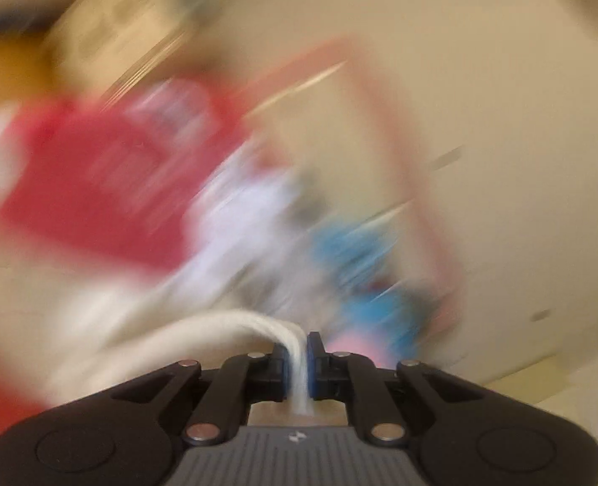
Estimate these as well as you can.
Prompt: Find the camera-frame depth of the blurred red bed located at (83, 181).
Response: 42.5cm

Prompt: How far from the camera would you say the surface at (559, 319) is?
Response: 147.1cm

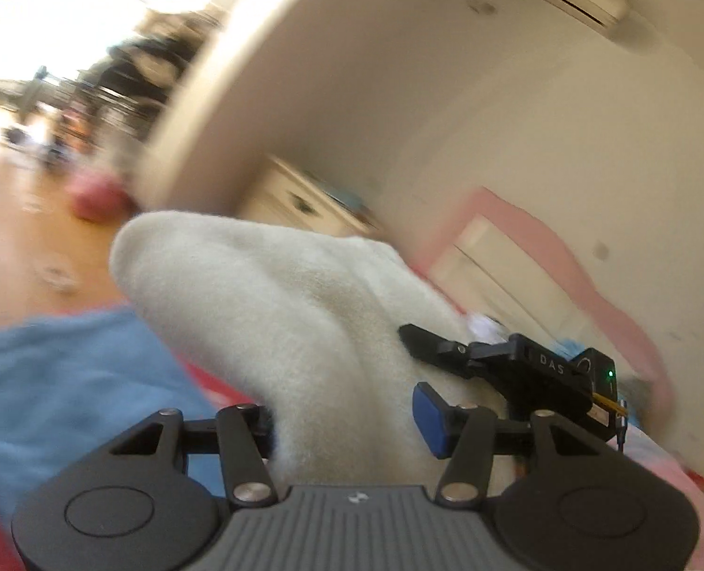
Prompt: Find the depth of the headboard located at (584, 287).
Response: 131.6cm

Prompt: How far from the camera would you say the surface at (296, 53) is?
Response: 127.1cm

